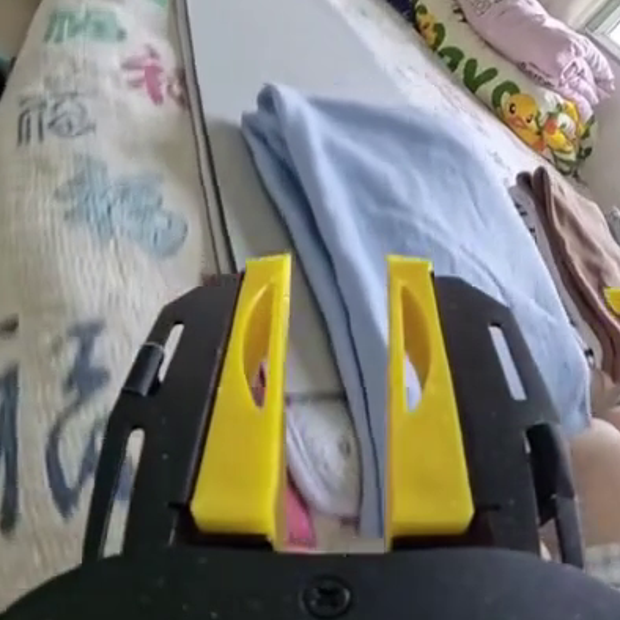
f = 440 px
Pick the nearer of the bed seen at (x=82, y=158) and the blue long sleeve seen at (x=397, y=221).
bed

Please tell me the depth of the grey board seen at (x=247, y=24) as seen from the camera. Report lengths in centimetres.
56.4

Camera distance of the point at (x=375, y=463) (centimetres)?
24.5

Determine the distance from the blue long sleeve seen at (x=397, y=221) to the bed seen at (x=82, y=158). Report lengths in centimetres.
23.5

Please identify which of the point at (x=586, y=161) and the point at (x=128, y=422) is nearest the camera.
point at (x=128, y=422)

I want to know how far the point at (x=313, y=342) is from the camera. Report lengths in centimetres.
27.7

